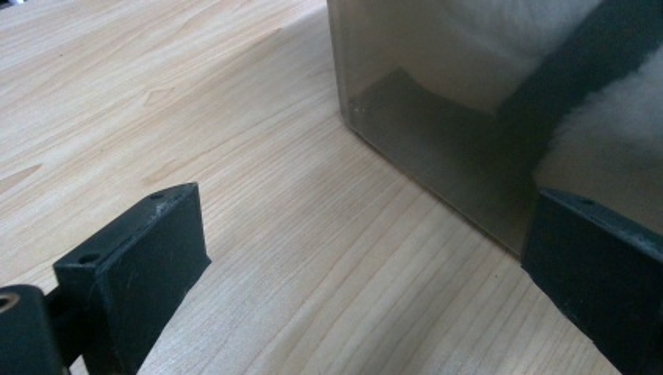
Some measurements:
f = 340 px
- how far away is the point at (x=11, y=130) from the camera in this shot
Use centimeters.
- 20.0 cm
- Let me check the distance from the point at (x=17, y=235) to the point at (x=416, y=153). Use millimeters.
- 193 mm
